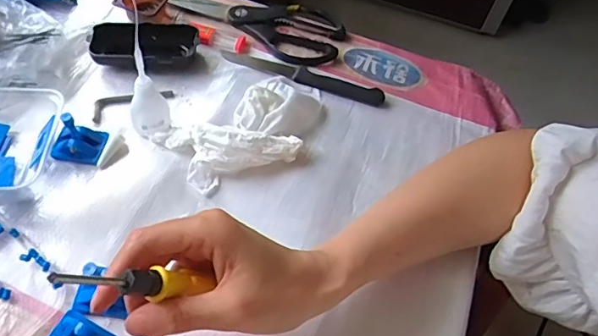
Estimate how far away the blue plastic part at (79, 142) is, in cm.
43.9
